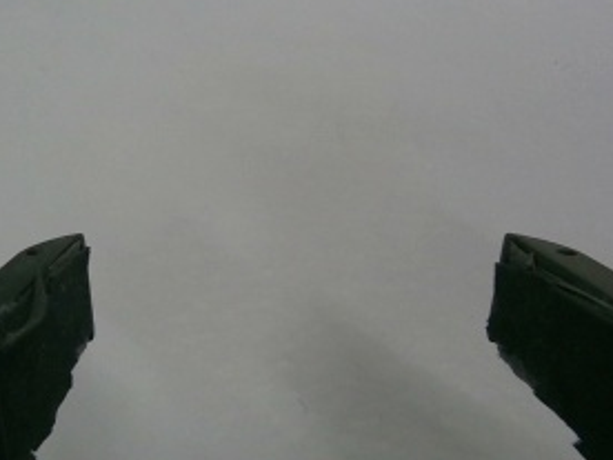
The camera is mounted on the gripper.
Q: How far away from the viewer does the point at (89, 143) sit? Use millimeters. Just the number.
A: 184
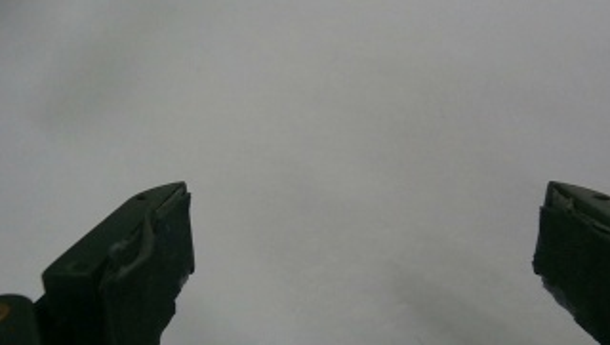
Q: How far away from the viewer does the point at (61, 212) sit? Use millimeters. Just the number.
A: 210
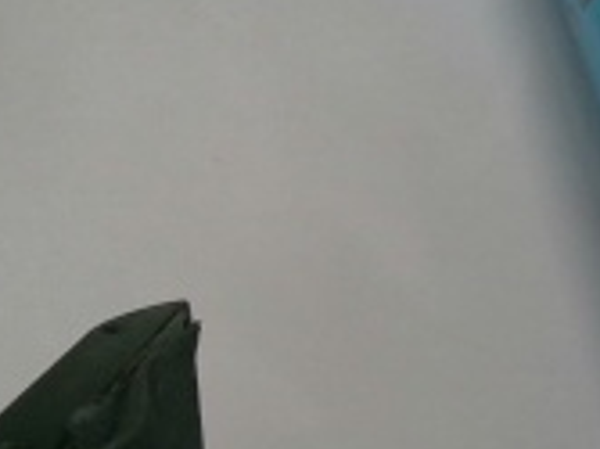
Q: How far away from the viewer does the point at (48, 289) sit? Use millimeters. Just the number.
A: 231
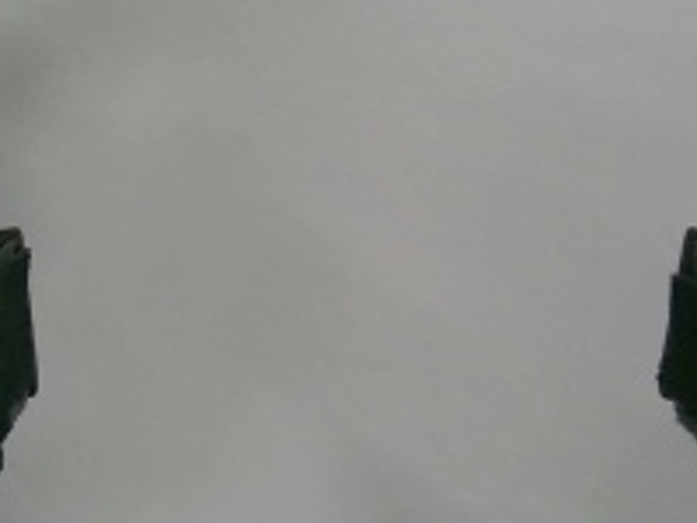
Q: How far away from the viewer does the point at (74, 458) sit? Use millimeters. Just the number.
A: 208
